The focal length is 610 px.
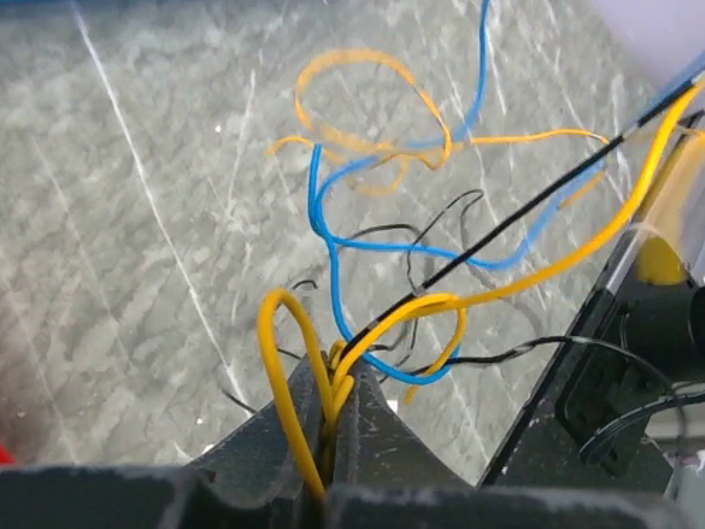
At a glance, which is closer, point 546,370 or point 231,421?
point 231,421

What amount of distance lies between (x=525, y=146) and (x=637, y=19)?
23.9 centimetres

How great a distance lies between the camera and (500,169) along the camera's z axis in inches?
17.36

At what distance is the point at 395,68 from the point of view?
0.418 m

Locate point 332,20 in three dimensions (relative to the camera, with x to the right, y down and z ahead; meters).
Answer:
(-0.013, -0.157, 0.404)

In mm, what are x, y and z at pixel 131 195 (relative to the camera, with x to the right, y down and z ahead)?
(-109, -34, 307)

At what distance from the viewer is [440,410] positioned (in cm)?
35.9

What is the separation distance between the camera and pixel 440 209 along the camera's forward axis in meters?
0.403

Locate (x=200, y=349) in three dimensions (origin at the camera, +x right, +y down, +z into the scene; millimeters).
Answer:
(-74, 42, 301)

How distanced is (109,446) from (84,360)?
0.040 m

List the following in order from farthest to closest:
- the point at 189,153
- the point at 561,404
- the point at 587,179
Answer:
the point at 587,179 → the point at 561,404 → the point at 189,153

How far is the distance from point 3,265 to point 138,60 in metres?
0.130

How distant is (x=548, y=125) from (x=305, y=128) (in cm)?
21.6

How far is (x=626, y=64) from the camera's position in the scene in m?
0.565

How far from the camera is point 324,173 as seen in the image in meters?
0.366

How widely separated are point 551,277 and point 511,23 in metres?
0.211

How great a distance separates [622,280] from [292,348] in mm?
282

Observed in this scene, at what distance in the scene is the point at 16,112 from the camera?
292 millimetres

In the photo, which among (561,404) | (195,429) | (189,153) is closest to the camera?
(195,429)

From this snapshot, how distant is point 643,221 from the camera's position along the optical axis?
0.507m

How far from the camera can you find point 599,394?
1.352 feet

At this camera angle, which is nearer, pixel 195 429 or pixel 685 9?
pixel 195 429

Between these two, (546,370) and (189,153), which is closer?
(189,153)
